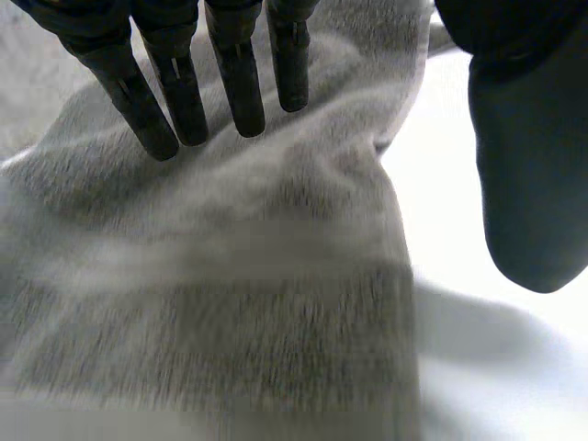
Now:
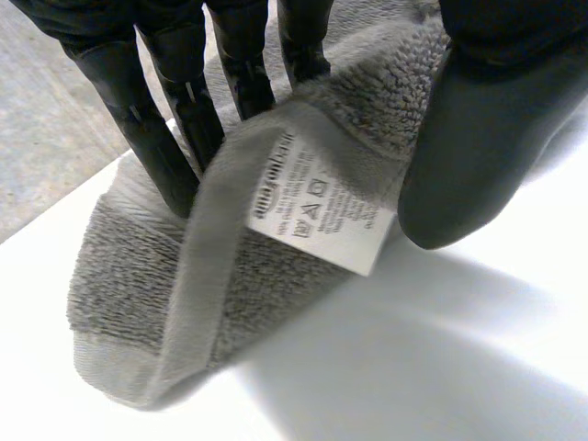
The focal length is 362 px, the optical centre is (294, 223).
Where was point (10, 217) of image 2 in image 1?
out of view
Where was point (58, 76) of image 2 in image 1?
out of view
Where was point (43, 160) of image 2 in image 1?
out of view
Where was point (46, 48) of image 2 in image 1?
out of view
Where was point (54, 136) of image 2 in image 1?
out of view
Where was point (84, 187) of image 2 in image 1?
out of view
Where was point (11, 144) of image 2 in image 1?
out of view
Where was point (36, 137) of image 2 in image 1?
out of view
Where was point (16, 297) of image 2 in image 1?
out of view
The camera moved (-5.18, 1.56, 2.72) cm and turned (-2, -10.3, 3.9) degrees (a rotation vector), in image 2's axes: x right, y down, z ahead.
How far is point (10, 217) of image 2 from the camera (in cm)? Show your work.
In image 1: out of view, so can't triangulate
Depth ≈ 54.9 cm
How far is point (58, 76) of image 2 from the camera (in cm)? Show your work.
In image 1: out of view, so can't triangulate
Depth ≈ 55.2 cm
